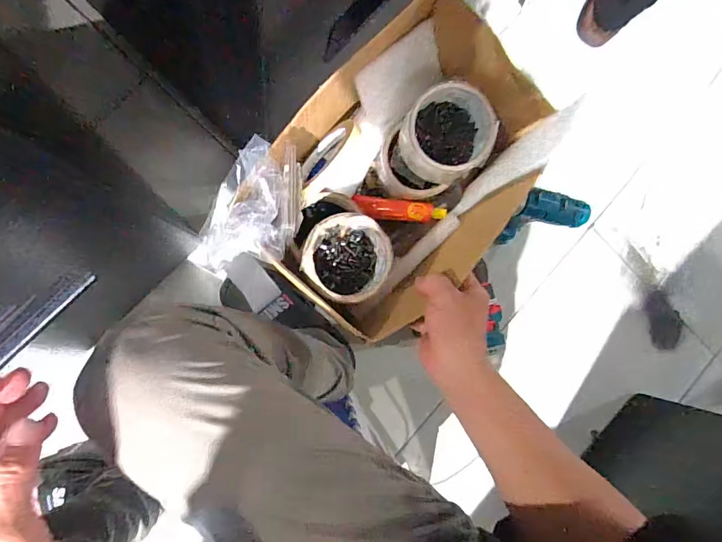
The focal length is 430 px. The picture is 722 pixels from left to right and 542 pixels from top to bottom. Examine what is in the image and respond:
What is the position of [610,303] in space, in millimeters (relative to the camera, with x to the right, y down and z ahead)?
(506, 69, 909)

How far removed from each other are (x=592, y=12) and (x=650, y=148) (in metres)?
0.289

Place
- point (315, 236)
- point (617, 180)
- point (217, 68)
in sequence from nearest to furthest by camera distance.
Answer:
point (315, 236)
point (217, 68)
point (617, 180)

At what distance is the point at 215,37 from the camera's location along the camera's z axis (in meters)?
0.740

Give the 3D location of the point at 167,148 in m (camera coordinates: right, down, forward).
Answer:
(-0.352, -0.220, 0.760)

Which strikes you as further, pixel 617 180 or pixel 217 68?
pixel 617 180

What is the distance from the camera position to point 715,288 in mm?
997

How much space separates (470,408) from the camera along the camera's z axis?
388 mm

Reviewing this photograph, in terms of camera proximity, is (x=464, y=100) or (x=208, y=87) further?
(x=208, y=87)

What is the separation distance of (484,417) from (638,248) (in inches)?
29.69

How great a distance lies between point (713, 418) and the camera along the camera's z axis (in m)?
0.760

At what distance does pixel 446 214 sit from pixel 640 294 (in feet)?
2.166

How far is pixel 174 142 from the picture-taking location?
0.766 metres

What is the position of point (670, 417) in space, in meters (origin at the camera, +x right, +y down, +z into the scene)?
(0.575, 0.276, 0.831)

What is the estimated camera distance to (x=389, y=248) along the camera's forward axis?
42.5cm

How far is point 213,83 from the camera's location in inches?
30.20

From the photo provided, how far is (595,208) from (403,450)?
63.1 centimetres

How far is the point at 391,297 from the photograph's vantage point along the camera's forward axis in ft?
1.486

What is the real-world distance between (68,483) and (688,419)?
3.466 feet

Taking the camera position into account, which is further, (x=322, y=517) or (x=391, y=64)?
(x=391, y=64)

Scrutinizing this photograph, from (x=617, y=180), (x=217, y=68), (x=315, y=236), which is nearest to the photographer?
(x=315, y=236)

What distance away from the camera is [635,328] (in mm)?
928

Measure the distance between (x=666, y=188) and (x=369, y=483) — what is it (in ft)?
2.911
